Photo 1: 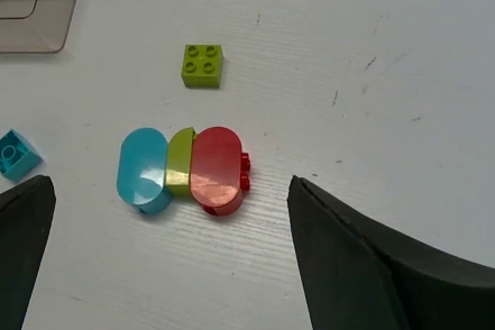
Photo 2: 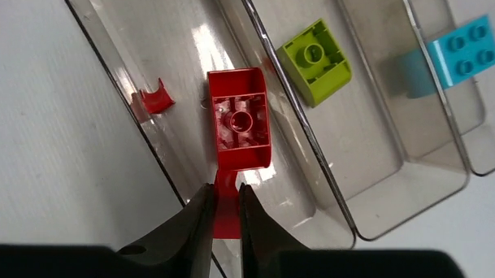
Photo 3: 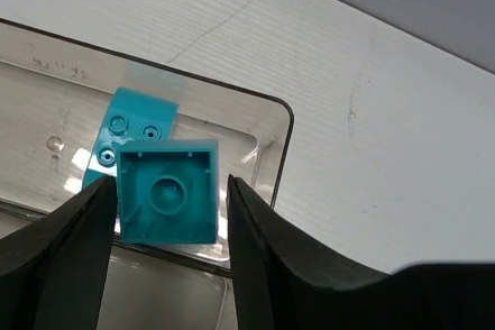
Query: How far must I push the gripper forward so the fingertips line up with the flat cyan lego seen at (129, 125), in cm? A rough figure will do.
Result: 6 centimeters
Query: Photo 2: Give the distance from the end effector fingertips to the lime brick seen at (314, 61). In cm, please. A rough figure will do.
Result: 11 centimeters
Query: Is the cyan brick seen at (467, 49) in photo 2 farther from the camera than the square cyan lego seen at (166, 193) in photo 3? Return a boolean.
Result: True
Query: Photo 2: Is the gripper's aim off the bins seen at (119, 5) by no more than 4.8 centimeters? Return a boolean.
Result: False
